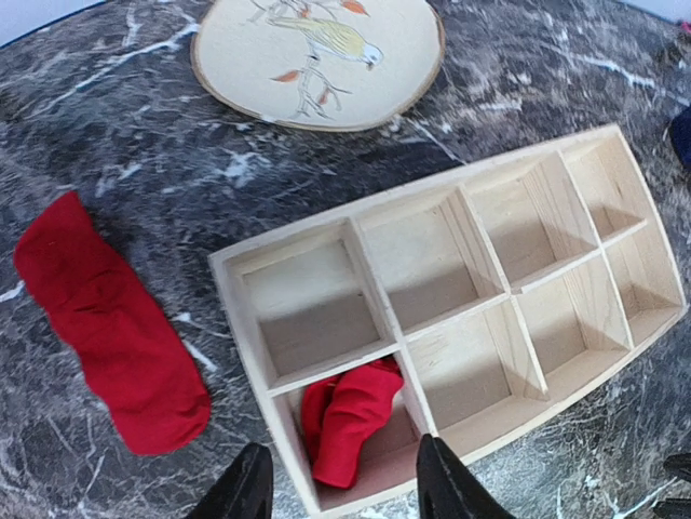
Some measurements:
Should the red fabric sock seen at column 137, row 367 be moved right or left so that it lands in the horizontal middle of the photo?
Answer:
right
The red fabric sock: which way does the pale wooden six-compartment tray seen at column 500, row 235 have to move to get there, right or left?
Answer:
left
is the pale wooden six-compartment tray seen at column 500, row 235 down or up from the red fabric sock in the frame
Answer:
up
